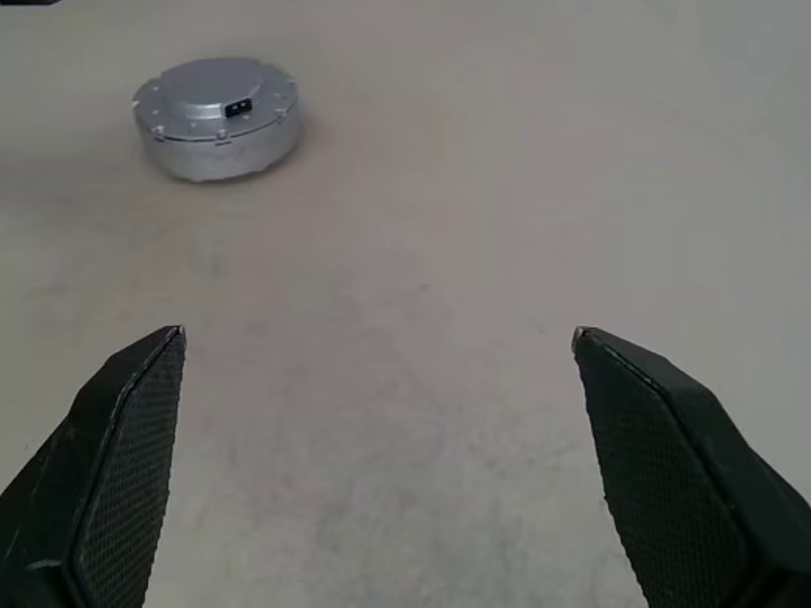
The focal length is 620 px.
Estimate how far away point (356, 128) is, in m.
0.372
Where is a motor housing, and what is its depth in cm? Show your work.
Pixel: (216, 119)
Edge pixels: (140, 134), (299, 102)
Size in pixels = √((299 − 140)² + (134 − 102)²) = 162 px
Actual size ≈ 8.9 cm
Distance from the camera = focal length × actual size / size in pixels = 620 × 8.9 / 162 = 34.1 cm
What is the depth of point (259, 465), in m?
0.211
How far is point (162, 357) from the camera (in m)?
0.093
